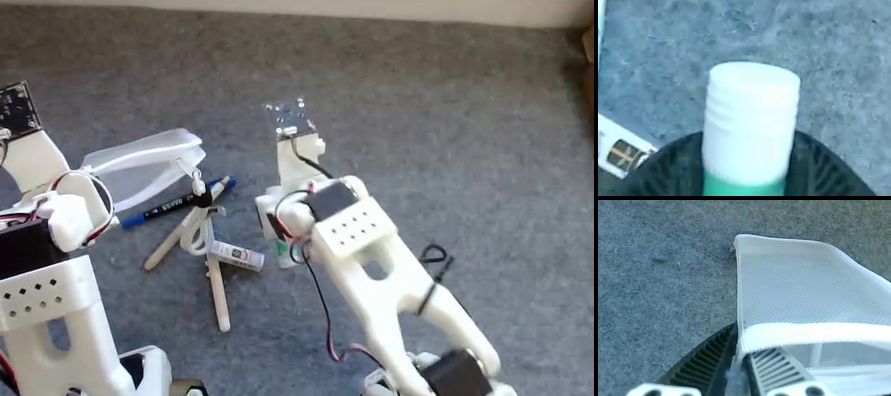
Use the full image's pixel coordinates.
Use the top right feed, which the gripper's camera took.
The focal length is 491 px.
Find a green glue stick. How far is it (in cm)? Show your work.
Position in the image: (748, 119)
Opposite edges: (703, 187), (782, 195)
Apparent size = √((782 - 703)² + (195 - 187)²) = 79 px
True size ≈ 1.9 cm
Distance from the camera = focal length · true size / apparent size = 491 · 1.9 / 79 = 11.8 cm
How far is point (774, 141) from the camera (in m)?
0.112
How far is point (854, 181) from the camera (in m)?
0.108
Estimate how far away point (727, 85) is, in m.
0.109
